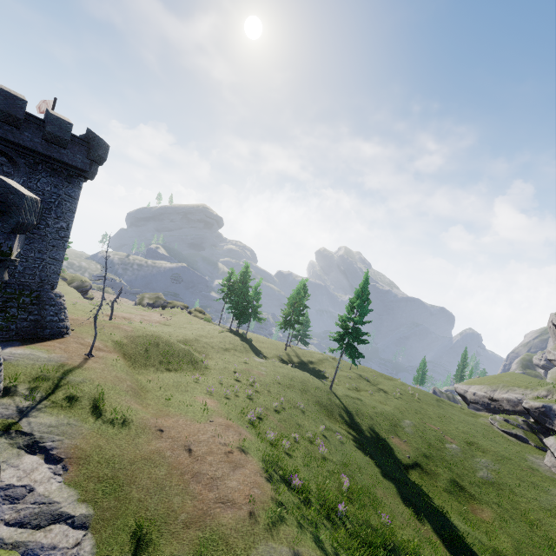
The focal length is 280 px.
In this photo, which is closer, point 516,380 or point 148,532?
point 148,532

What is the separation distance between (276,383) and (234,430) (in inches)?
523

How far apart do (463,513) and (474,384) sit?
34934mm

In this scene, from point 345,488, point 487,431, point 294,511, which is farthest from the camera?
point 487,431

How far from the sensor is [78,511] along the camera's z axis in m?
9.88

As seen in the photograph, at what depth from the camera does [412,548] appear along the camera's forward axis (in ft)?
50.7

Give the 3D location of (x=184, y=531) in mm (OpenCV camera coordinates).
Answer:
(-3417, 9266, 10172)

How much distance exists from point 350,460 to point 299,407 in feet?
20.6

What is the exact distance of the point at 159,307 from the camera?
62.1 m

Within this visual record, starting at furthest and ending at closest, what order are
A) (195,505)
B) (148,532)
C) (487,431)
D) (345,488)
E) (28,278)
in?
(487,431) > (28,278) > (345,488) > (195,505) > (148,532)

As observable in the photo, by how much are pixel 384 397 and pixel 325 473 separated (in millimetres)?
24857

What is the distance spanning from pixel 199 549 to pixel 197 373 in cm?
1782

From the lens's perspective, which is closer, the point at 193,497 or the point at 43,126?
the point at 193,497

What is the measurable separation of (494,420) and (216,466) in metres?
43.6

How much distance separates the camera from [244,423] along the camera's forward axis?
1891cm

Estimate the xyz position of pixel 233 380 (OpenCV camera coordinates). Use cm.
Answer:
(-434, 990, 2695)

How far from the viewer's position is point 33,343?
62.3ft

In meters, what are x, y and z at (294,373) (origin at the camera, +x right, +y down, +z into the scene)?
(2.01, 12.00, 34.75)

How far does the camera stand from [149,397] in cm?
1878

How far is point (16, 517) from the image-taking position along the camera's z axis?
30.0 feet

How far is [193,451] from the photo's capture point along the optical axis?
13.8 meters

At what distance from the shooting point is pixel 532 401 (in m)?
38.6

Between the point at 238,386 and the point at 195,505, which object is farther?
the point at 238,386
